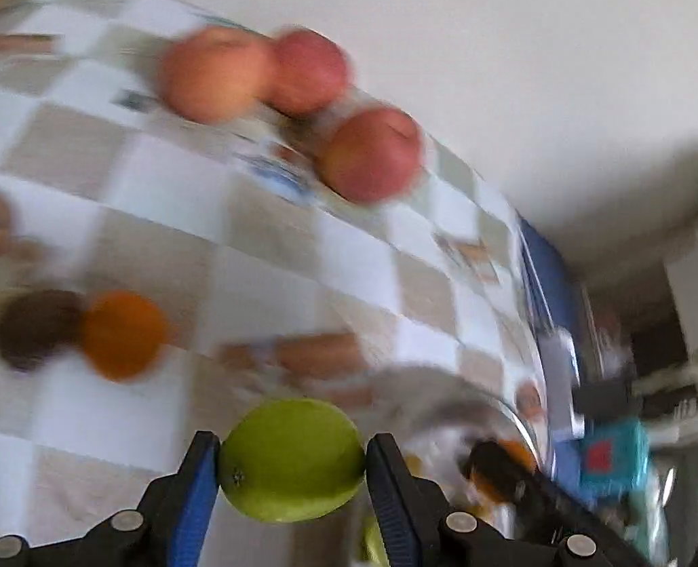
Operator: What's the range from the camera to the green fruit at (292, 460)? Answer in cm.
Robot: That's 9.7 cm.
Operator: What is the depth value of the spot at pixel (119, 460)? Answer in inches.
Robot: I'd say 5.9 in.
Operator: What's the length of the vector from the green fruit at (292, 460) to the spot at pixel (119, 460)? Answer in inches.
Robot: Close to 4.1 in.
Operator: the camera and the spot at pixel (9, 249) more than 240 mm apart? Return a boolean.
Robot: false
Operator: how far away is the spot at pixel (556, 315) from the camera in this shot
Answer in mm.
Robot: Estimated at 517 mm.
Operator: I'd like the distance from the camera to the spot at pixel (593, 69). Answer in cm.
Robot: About 35.7 cm from the camera.
